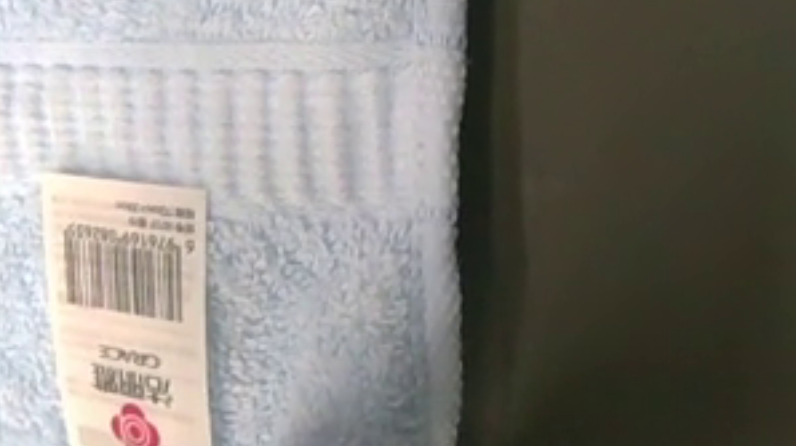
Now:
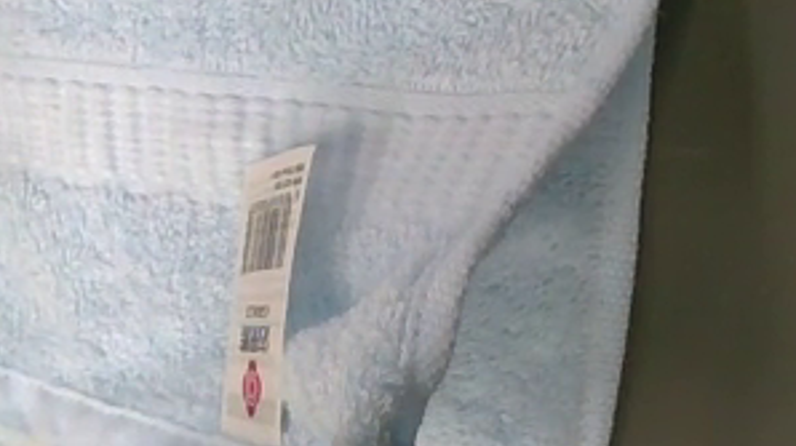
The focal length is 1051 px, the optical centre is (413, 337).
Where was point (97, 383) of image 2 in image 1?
out of view
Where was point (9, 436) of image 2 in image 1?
out of view
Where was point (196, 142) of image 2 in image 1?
out of view
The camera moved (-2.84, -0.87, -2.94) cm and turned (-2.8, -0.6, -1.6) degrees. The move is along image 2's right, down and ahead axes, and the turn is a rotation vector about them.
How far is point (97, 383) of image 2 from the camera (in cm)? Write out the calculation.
Same point in image 1: out of view, so can't triangulate
Depth ≈ 22.2 cm
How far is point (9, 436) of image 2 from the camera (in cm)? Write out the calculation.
Same point in image 1: out of view, so can't triangulate
Depth ≈ 23.9 cm
